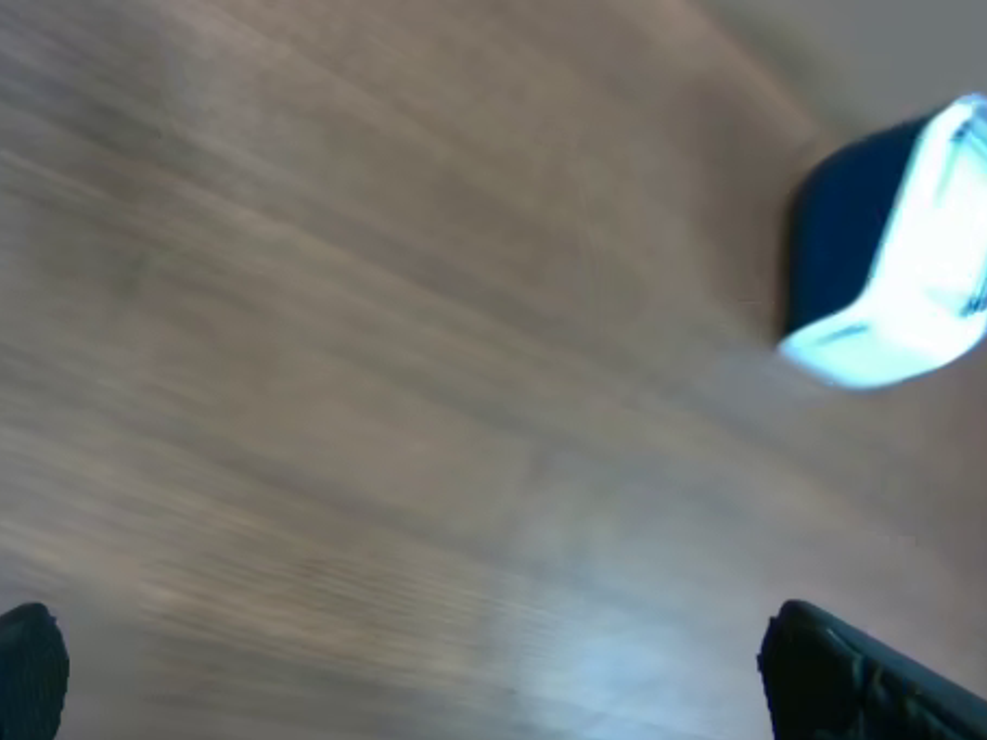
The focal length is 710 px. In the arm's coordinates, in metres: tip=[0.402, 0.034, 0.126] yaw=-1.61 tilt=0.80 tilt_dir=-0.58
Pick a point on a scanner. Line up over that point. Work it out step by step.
Scanner: at (916, 244)
Going straight down, the gripper lands at: (199, 582)
Offset right in the image ~ 0.309 m
Offset up in the image ~ 0.154 m
Image right, in the arm's axes = (cos(yaw), sin(yaw)) = (cos(-1.61), sin(-1.61)) = (-0.039, -0.999)
Image up, in the arm's axes = (-sin(yaw), cos(yaw)) = (0.999, -0.039)
Move = offset right * image right + offset up * image up = 0.309 * (-0.039, -0.999) + 0.154 * (0.999, -0.039) = (0.142, -0.315) m
Target = tip + move = (0.402, 0.034) + (0.142, -0.315) = (0.544, -0.281) m
Length of the move = sqrt(0.142**2 + (-0.315)**2) = 0.346 m
Lined up to begin with (within 0.02 m)? 0.346 >= 0.02, so no
